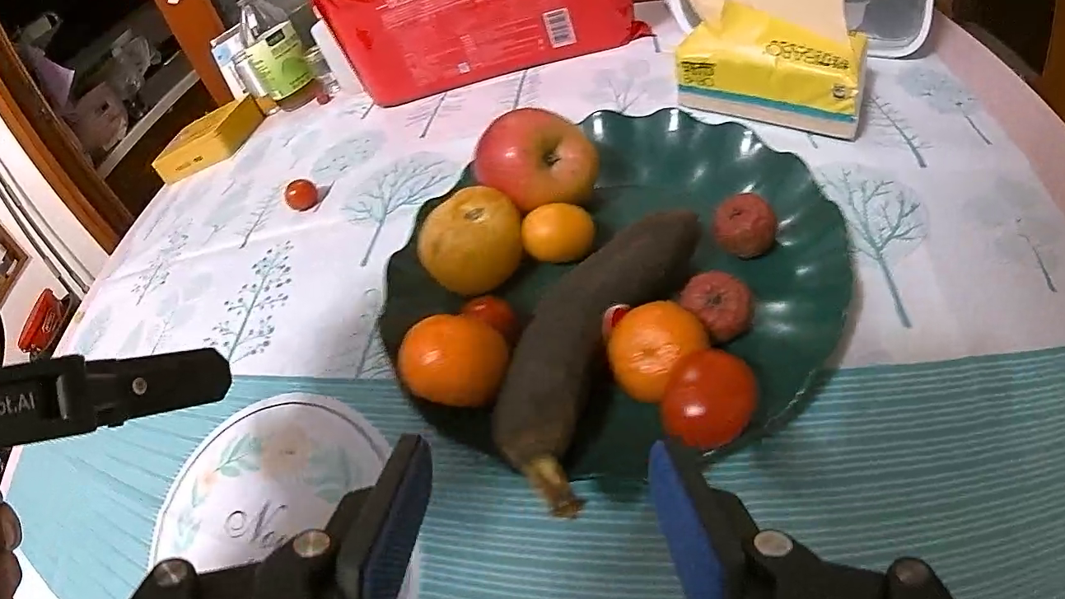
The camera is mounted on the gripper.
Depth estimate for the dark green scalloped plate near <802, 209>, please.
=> approx. 23.0 centimeters
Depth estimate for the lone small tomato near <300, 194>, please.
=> approx. 39.1 centimeters
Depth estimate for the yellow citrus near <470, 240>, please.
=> approx. 24.1 centimeters
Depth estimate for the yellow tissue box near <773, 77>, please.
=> approx. 28.1 centimeters
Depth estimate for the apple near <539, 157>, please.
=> approx. 25.9 centimeters
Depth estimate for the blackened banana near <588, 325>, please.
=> approx. 20.7 centimeters
